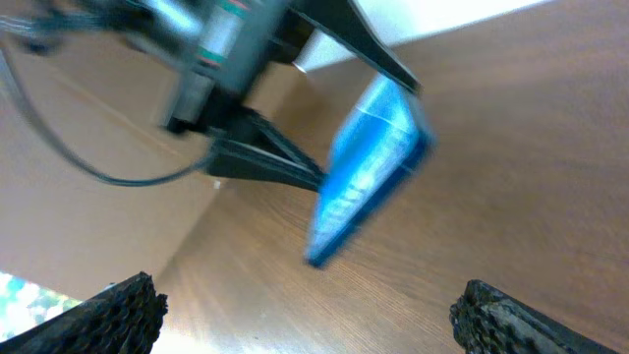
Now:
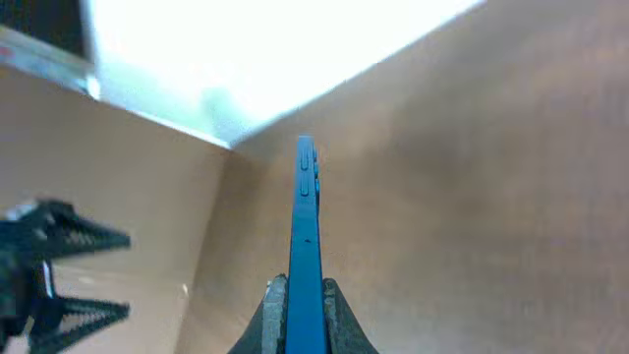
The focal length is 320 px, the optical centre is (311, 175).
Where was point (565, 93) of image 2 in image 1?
out of view
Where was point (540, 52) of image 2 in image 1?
out of view
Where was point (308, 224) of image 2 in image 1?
moved
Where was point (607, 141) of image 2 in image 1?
out of view
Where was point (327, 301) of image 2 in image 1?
on the gripper
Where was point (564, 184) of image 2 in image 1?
out of view
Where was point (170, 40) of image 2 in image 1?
out of view
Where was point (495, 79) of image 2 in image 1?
out of view
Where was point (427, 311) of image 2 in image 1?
[514, 239]
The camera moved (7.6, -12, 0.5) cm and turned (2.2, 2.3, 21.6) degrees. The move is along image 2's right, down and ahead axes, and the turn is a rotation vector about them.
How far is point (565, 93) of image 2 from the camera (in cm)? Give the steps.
Match in image 1: out of view, so can't triangulate
Depth ≈ 24.1 cm
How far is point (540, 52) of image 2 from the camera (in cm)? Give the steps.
Match in image 1: out of view, so can't triangulate
Depth ≈ 26.7 cm
